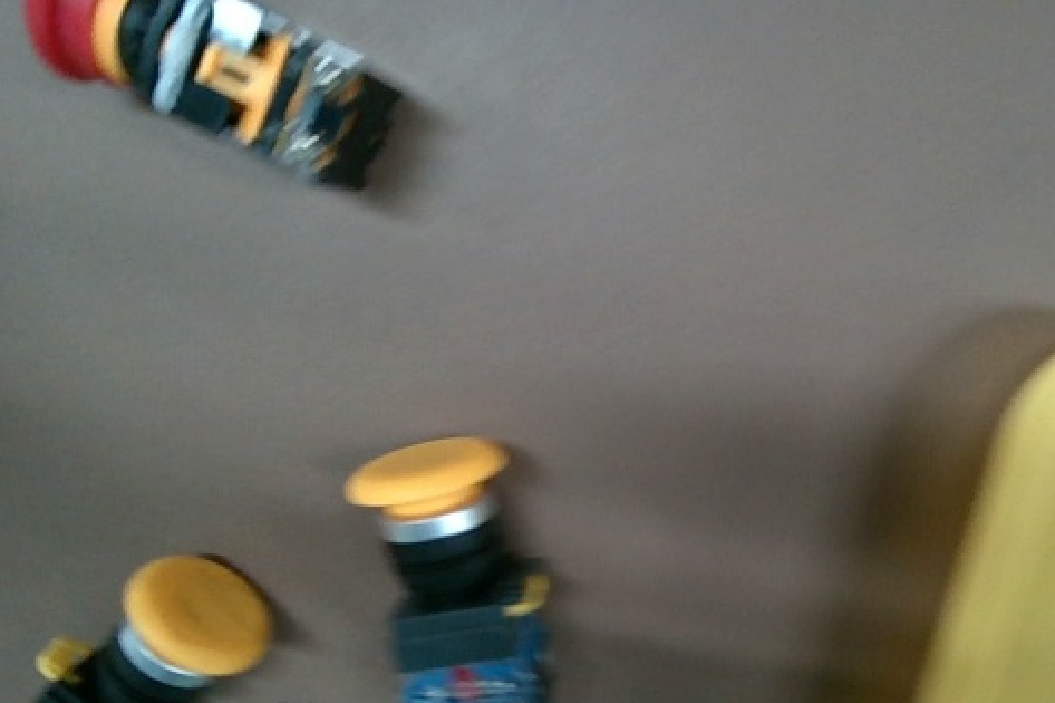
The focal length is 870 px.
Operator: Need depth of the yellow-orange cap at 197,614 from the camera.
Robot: 22.7 centimeters
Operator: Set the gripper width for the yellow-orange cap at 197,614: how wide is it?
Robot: 3.5 centimeters
